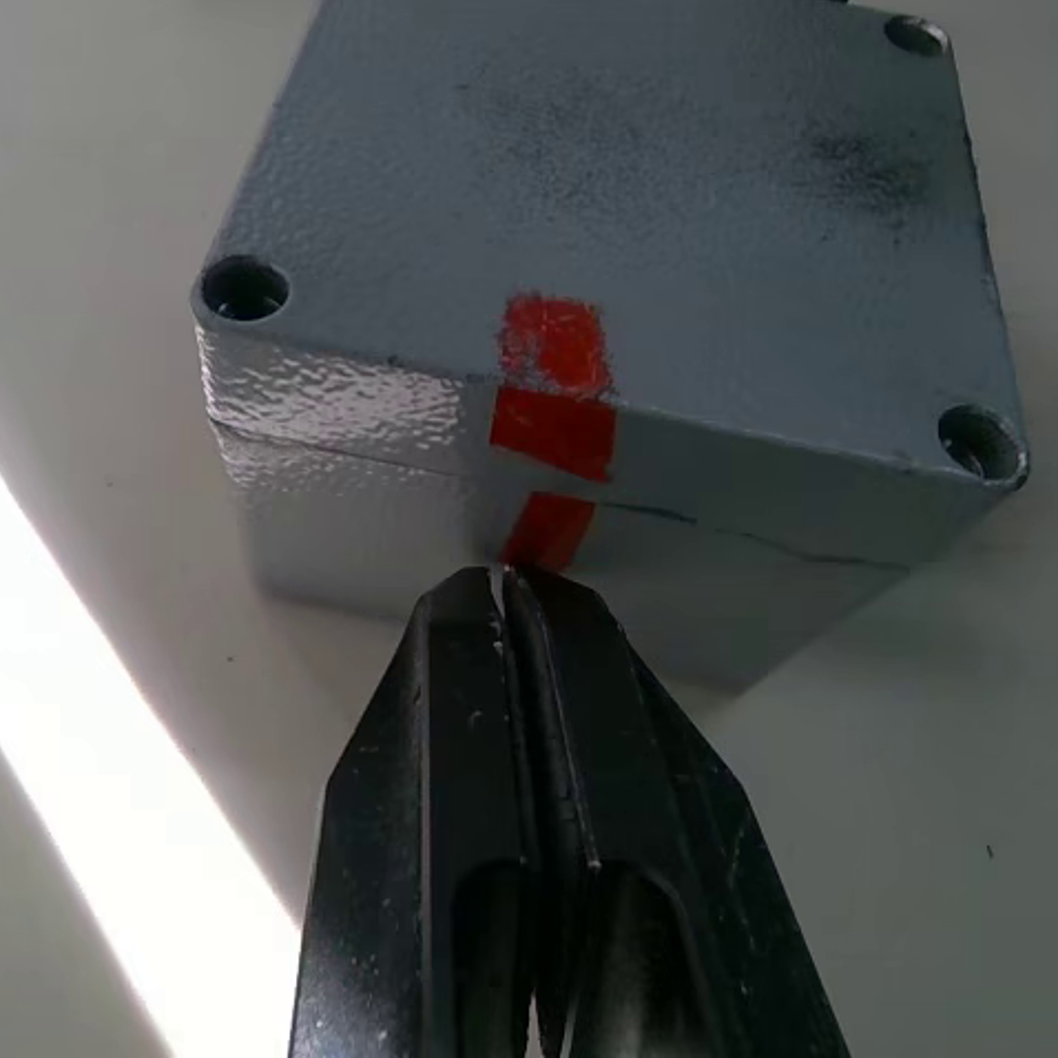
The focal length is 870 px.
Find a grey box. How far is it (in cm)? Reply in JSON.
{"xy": [720, 173], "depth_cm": 8.5}
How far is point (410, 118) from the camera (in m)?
0.085
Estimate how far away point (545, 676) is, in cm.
7.7
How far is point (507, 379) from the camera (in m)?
0.069
